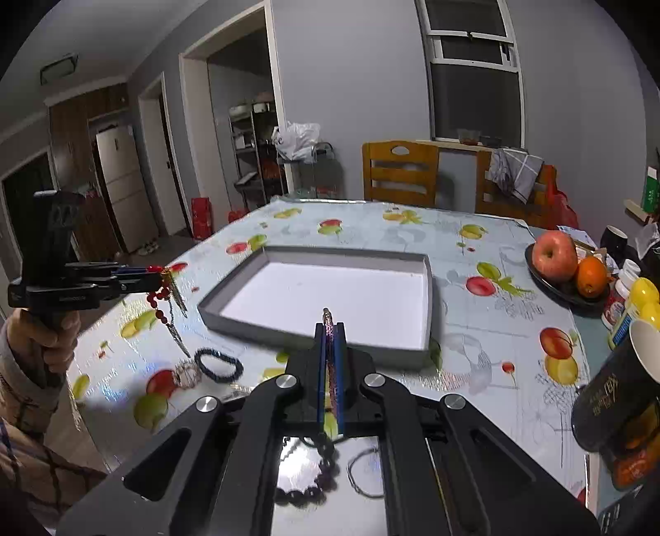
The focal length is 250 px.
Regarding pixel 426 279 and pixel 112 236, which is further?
pixel 112 236

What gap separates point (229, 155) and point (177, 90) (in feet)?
3.214

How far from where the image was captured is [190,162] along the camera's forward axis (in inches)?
82.95

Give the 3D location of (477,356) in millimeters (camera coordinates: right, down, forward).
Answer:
(171, 99, 242)

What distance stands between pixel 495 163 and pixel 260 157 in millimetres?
2251

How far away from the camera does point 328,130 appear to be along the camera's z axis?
4.472ft

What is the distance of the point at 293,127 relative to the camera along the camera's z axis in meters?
1.223

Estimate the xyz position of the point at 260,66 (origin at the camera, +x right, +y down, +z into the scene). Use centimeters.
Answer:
(-81.7, -250.6, 228.5)

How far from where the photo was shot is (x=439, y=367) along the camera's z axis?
0.242 meters

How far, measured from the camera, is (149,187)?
8.962 feet

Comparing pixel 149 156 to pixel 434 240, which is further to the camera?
pixel 149 156

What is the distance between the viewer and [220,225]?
255.8 centimetres

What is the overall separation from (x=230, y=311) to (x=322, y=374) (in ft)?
1.014

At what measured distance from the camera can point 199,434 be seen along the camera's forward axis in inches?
2.06

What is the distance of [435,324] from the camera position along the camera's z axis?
299 mm

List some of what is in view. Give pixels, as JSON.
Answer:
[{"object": "orange", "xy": [592, 276]}, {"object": "apple", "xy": [555, 256]}, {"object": "thin pink cord bracelet", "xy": [328, 337]}, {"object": "dark blue bead bracelet", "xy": [218, 365]}, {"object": "dark plate", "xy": [550, 289]}, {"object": "black mug", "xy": [618, 396]}]

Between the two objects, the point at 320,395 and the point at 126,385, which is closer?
the point at 320,395

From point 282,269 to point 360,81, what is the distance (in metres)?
1.260
